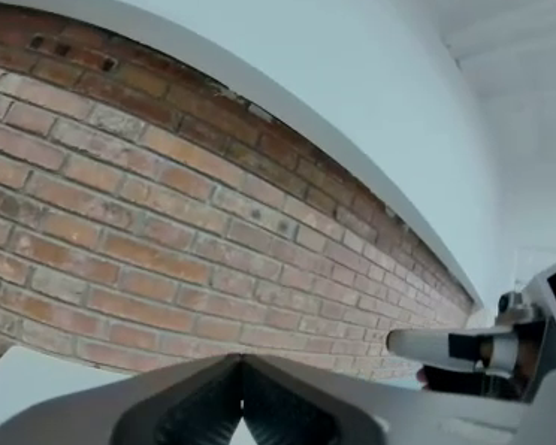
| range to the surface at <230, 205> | 0.490 meters |
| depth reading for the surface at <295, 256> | 0.587 meters |
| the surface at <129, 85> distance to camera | 0.370 meters |
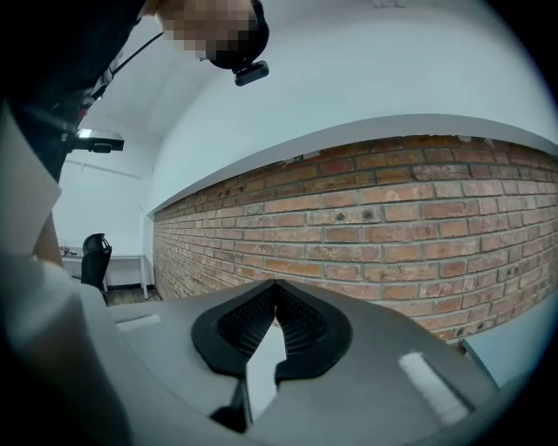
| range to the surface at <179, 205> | 1.078 meters |
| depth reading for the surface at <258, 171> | 0.573 meters |
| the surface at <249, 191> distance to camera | 0.589 meters |
